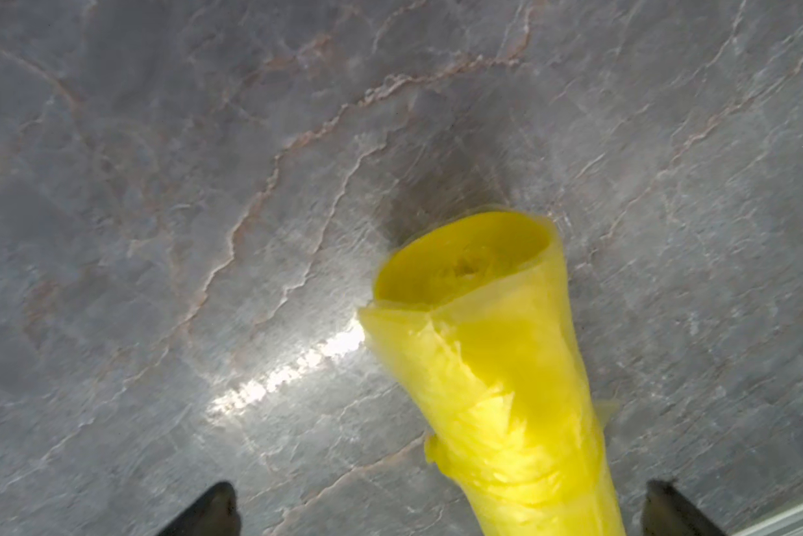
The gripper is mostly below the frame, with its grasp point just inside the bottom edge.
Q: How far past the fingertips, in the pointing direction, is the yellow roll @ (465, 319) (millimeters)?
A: About 15mm
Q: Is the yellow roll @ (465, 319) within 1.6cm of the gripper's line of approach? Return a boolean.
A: False
